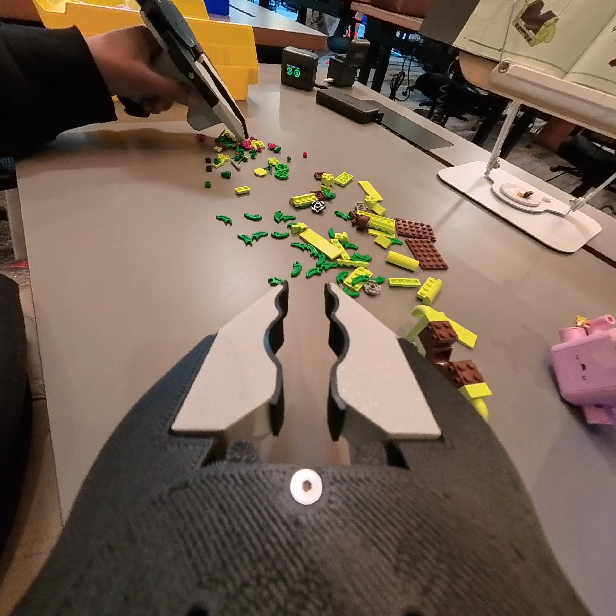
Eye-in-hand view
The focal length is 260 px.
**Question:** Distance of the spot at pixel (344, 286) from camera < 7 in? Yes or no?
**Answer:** No

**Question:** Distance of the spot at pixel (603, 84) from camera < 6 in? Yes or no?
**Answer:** No

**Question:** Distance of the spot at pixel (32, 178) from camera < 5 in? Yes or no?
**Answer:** No

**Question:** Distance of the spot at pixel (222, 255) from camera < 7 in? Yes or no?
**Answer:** No

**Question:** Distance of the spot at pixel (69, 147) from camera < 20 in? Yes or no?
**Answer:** Yes

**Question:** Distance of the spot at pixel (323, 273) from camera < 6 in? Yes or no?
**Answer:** No

